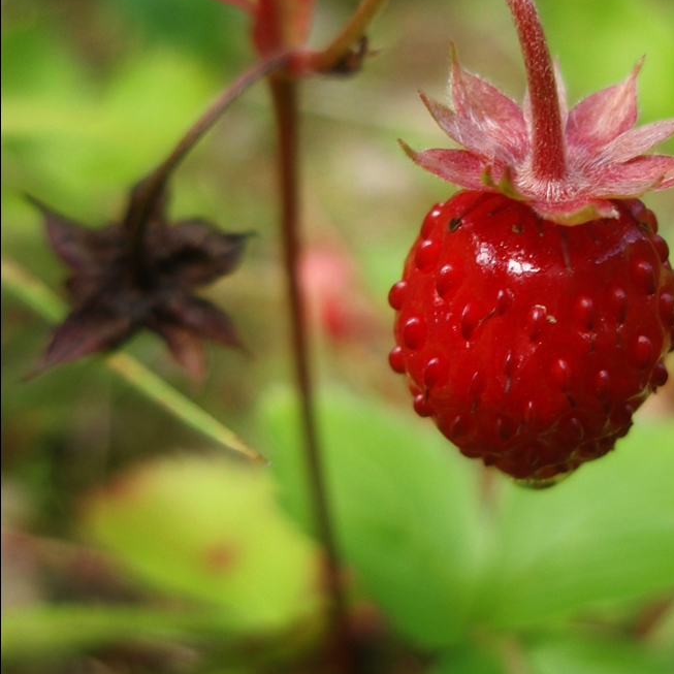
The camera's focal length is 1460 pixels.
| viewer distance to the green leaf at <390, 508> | 9 cm |
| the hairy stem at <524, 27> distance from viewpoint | 6 cm |
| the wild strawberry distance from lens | 6 cm |
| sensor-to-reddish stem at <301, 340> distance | 8 cm |
